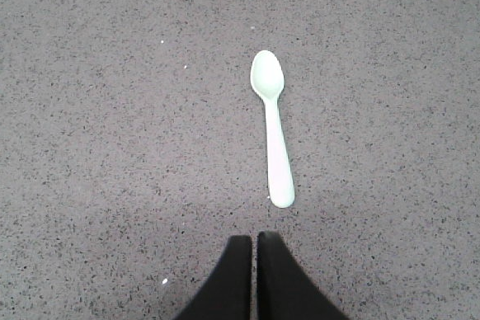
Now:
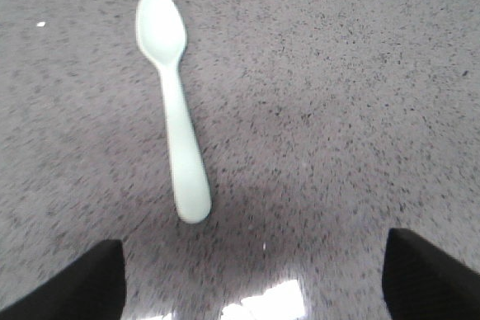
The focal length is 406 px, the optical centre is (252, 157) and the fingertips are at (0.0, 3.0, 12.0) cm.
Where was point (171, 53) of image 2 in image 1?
[274, 91]
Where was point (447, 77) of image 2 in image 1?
out of view
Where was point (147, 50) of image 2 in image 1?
[256, 89]
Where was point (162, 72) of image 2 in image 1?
[266, 104]
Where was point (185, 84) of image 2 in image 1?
[280, 114]
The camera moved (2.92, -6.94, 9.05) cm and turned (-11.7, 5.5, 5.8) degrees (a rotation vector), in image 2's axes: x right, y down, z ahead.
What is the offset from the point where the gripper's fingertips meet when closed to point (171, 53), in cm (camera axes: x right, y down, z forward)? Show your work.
In image 1: (274, 91)
Lens distortion: small
Without the rotation = (274, 91) rotated by (11.7, -5.5, -5.8) degrees = (224, 2)
Disparity in x = 224 - 171 = 53 px
Pixels from centre = 224 - 252 = -28 px
Depth = (focal length × move right - pixels from centre × move ahead) / disparity = (406 × 2.92 - (-28) × 9.05) / 53 = (1185.52 - (-253.4)) / 53 = 1438.92 / 53 = 27.1 cm
Right of the camera = (x - centre x) × depth / focal length = (171 - 252) × 27.1 / 406 = -5.4 cm
Down from the camera = (y - centre y) × depth / focal length = (53 - 157) × 27.1 / 406 = -6.9 cm
From the fingertips = (right, down, depth) - fingertips = (-5.4, -6.9, 27.1) - (0.0, 3.0, 12.0) = (-5.4, -9.9, 15.1) cm
Between the fingers? no
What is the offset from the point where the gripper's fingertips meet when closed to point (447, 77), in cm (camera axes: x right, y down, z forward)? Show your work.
In image 1: out of view, so can't triangulate
Estimated depth ≈ 31.2 cm
Right of the camera = (x - centre x) × depth / focal length = (447 - 252) × 31.2 / 406 = 15.0 cm
Down from the camera = (y - centre y) × depth / focal length = (77 - 157) × 31.2 / 406 = -6.1 cm
From the fingertips = (right, down, depth) - fingertips = (15.0, -6.1, 31.2) - (0.0, 3.0, 12.0) = (15.0, -9.1, 19.2) cm
Between the fingers? no
